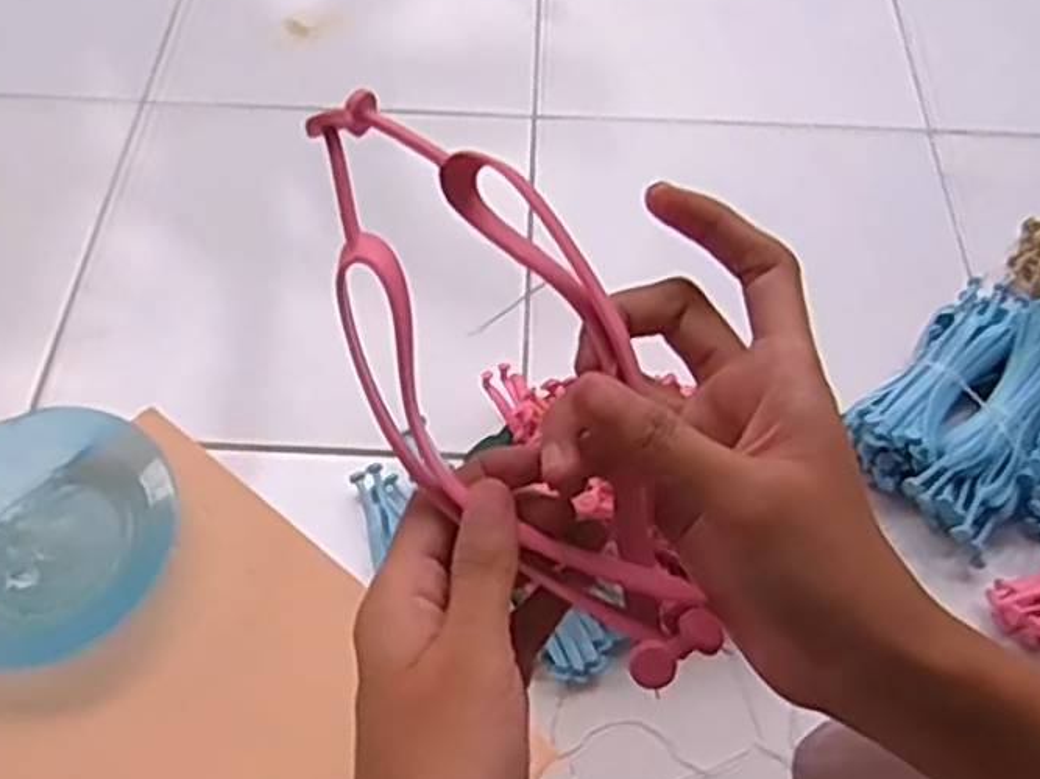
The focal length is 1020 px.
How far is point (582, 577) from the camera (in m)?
0.262
